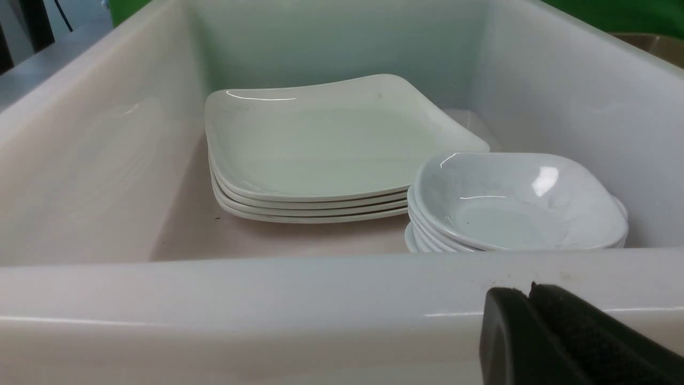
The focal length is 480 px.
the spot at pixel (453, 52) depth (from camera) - 57.6 cm
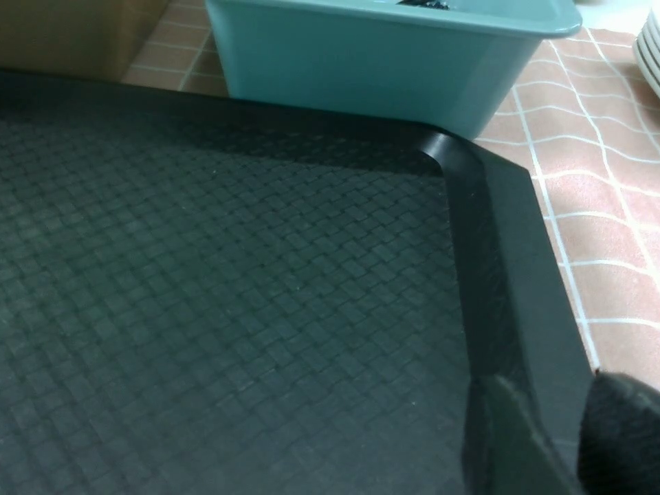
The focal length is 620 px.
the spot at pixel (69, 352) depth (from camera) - 25.8 cm
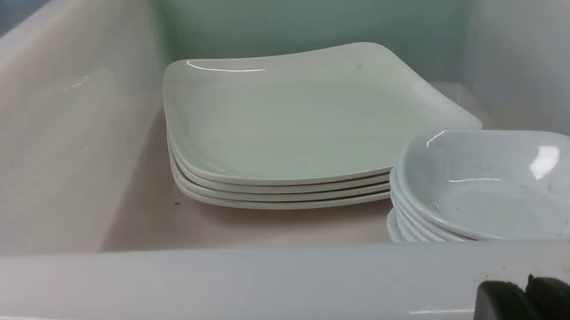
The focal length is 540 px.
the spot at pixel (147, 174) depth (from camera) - 45.9 cm
